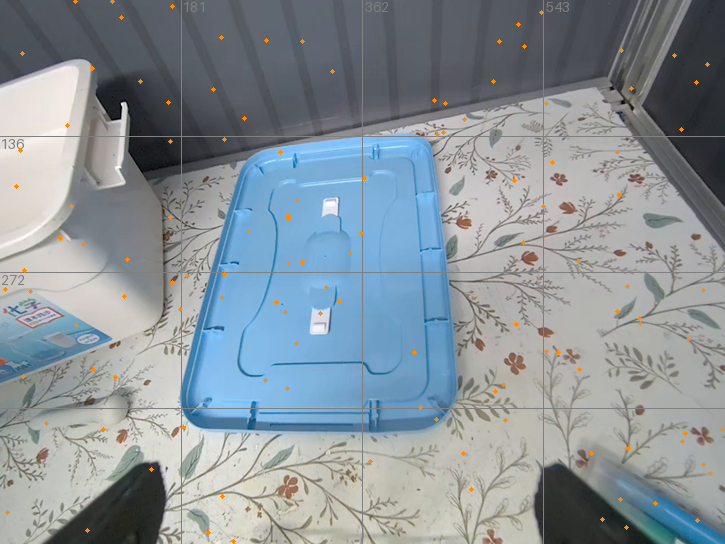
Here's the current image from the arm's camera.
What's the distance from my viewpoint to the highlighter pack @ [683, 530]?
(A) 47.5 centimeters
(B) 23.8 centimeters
B
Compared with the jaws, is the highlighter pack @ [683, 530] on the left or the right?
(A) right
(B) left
A
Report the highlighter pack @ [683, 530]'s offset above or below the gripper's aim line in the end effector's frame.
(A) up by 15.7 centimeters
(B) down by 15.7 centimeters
B
